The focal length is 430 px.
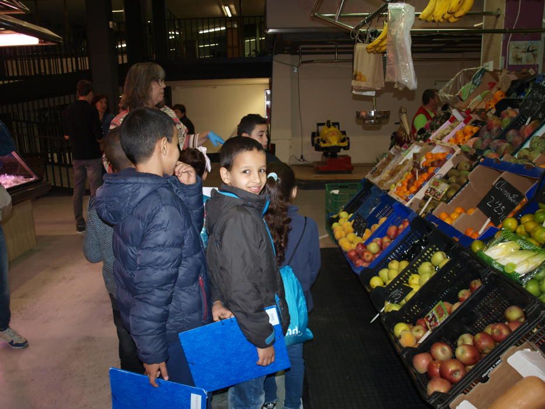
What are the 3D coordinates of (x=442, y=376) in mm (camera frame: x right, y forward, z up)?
(822, 2090, -832)

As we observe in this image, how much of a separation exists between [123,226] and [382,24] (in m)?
6.65

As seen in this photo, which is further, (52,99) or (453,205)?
(52,99)

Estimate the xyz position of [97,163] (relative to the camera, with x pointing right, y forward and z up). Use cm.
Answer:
(-249, 615, 59)

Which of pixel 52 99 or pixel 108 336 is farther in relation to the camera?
pixel 52 99

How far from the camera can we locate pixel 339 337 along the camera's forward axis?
3236 millimetres

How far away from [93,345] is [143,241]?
2.09 metres

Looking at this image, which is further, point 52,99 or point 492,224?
point 52,99

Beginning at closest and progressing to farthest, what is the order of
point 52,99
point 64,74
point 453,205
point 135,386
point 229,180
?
1. point 135,386
2. point 229,180
3. point 453,205
4. point 64,74
5. point 52,99

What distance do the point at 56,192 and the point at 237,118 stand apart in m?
7.26

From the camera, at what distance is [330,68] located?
11398mm

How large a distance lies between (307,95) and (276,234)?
32.5 ft

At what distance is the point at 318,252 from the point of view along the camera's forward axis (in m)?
2.34

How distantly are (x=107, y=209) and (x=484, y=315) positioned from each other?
1.86 m

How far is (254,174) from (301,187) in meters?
7.28

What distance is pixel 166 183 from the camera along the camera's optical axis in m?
1.74

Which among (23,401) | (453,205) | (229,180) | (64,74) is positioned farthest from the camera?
(64,74)

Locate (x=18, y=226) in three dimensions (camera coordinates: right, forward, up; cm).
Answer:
(-306, 521, -26)

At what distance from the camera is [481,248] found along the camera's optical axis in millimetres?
2529

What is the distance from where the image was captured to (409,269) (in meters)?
2.96

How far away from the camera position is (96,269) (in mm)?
4816

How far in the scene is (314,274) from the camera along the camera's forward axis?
2359mm

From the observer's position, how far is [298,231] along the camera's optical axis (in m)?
2.28
